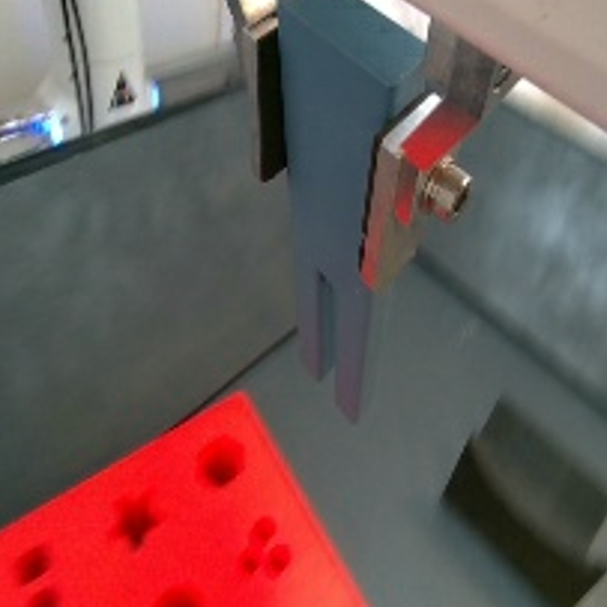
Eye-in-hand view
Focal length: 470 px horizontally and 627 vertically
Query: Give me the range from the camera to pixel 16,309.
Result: 37.0cm
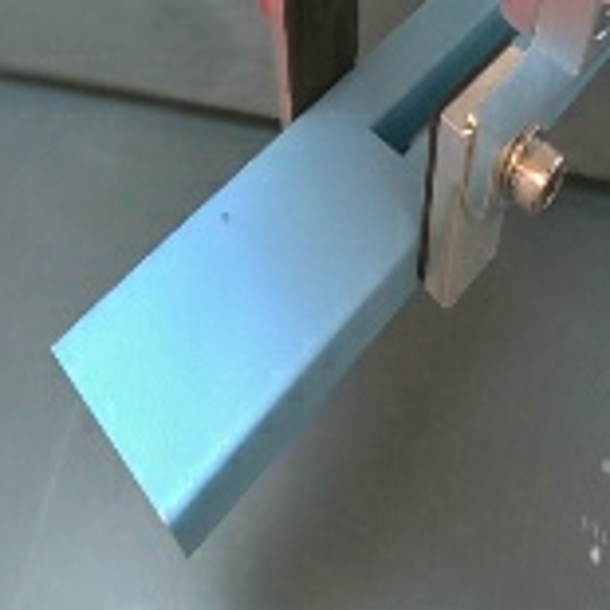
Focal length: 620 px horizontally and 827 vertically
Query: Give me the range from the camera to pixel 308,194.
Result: 13.9cm
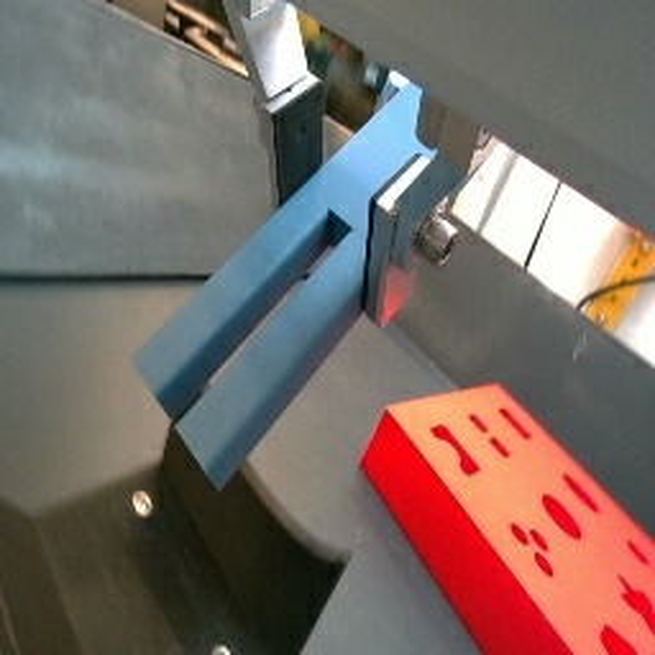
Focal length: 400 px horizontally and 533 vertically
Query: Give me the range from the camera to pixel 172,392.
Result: 11.8cm
